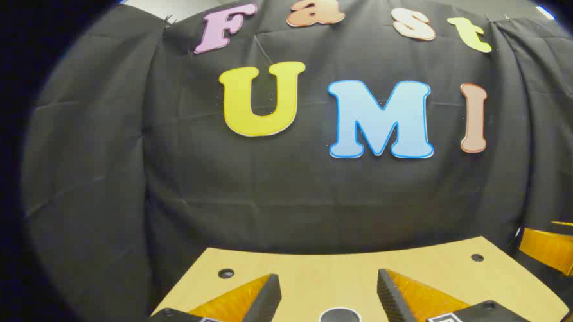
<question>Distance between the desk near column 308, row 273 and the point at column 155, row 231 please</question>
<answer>Roughly 821 mm.</answer>
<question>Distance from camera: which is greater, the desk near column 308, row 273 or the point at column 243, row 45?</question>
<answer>The point at column 243, row 45.</answer>
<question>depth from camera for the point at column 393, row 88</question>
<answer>Roughly 649 mm.</answer>
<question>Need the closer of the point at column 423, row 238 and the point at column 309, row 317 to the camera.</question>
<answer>The point at column 309, row 317.</answer>
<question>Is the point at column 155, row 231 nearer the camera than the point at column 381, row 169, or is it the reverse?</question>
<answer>The point at column 381, row 169.</answer>
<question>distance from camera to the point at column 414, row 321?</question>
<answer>Roughly 50 mm.</answer>
